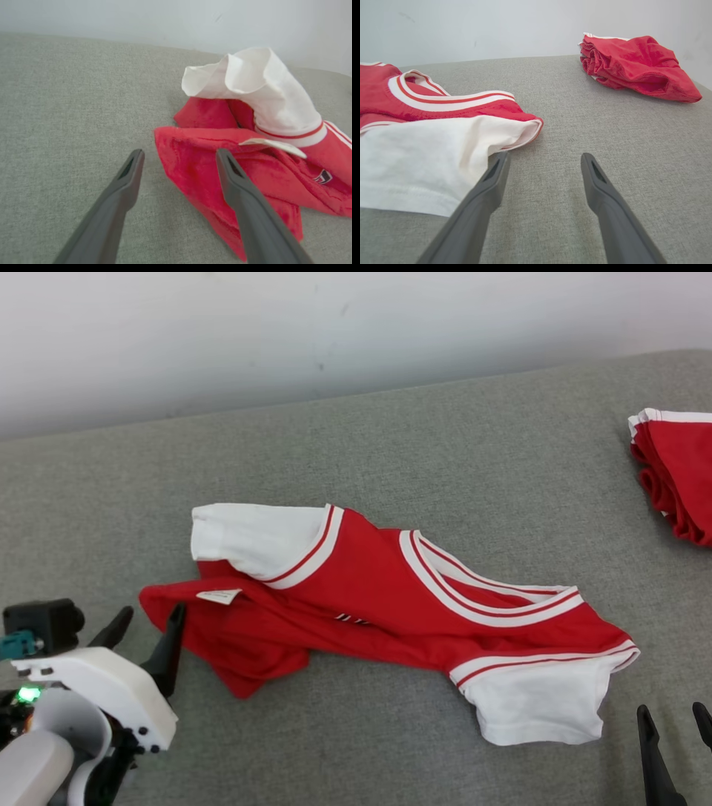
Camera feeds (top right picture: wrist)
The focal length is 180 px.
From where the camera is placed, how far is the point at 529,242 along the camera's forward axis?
0.123 metres

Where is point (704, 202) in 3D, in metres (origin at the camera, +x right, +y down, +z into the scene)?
(0.139, 0.058, 0.135)

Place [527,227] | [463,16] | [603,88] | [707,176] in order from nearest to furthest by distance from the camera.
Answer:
[527,227] < [707,176] < [603,88] < [463,16]

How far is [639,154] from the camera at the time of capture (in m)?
0.168

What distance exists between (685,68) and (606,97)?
65.9cm

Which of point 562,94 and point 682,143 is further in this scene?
point 562,94

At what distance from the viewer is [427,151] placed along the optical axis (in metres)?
0.128

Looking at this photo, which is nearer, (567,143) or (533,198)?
(533,198)

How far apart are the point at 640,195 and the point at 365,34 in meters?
0.729

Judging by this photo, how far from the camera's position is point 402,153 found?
13.1cm

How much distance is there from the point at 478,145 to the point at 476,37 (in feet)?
1.649

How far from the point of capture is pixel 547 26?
20.39 inches

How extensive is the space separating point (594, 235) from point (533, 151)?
0.280 ft

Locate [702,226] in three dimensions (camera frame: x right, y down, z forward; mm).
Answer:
(124, 71, 123)

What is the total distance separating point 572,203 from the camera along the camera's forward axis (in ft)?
0.454

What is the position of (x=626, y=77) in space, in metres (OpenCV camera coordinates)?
(0.110, -0.066, 0.211)

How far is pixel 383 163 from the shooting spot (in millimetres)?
130

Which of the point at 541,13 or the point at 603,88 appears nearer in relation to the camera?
the point at 603,88

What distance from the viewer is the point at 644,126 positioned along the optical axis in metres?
0.195

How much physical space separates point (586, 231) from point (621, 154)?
0.080 metres

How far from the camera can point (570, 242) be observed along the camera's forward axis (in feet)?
0.399

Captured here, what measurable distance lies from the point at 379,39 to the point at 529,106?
22.06 inches

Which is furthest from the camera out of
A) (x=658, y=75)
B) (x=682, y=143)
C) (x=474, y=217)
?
(x=658, y=75)
